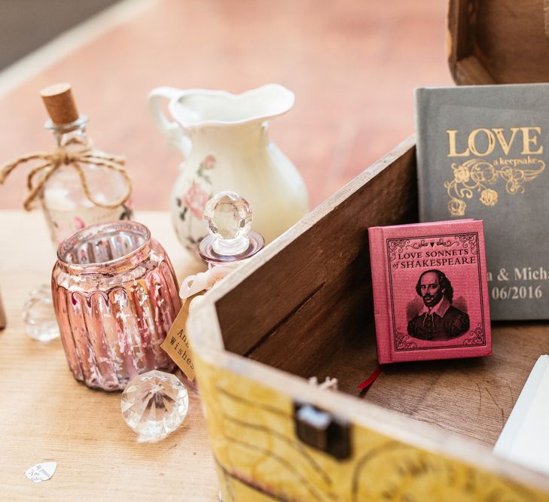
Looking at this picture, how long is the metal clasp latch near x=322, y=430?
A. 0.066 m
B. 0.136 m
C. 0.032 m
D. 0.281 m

C

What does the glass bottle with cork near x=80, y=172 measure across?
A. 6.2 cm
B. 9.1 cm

A

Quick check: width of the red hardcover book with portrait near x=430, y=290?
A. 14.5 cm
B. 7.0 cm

B

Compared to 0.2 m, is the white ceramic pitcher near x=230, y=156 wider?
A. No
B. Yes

A

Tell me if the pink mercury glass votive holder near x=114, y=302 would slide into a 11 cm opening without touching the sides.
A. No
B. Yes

B

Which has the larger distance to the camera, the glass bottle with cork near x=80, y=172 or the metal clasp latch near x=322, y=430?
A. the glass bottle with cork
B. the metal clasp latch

A

